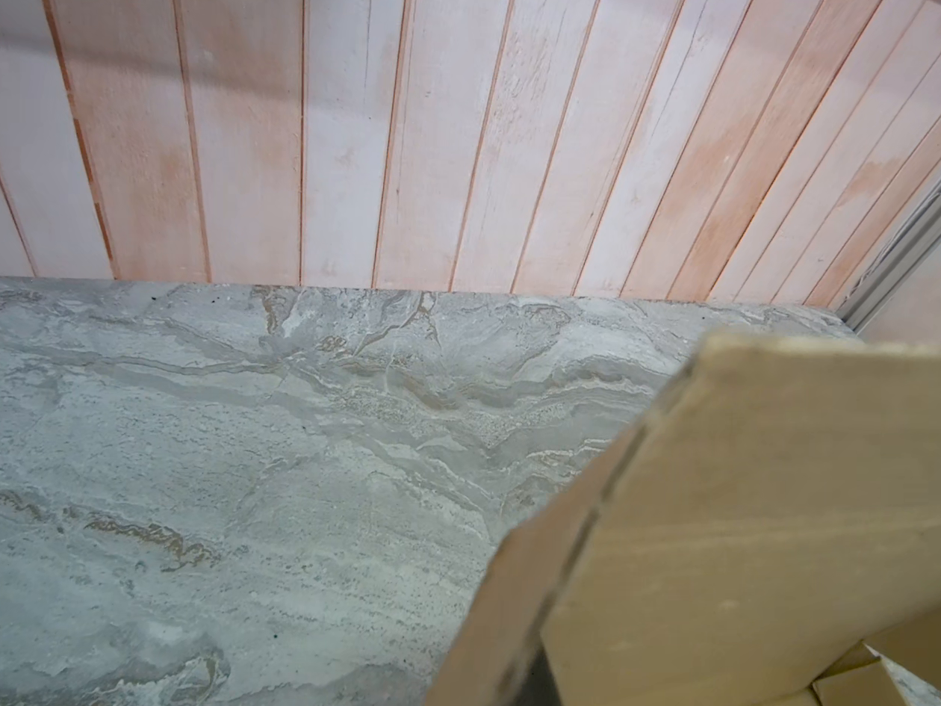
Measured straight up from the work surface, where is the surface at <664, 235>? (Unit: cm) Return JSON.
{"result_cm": 7.3}
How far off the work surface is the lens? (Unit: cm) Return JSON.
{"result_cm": 30.0}
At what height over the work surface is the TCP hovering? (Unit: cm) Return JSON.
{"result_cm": 20.2}
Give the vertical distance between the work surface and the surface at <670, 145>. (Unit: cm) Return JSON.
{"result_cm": 16.1}
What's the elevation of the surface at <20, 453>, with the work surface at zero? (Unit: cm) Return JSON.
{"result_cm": 0.0}
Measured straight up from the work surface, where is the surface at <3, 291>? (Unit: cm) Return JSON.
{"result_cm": 0.0}
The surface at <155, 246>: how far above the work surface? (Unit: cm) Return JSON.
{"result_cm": 2.4}
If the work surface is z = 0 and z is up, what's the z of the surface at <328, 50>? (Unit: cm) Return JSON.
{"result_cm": 17.8}
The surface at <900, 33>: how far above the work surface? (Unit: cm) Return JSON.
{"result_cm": 29.4}
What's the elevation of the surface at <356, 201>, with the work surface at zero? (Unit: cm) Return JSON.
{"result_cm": 7.5}
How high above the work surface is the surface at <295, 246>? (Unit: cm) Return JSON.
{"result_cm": 3.1}
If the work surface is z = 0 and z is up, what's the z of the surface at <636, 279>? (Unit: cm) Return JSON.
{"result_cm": 1.7}
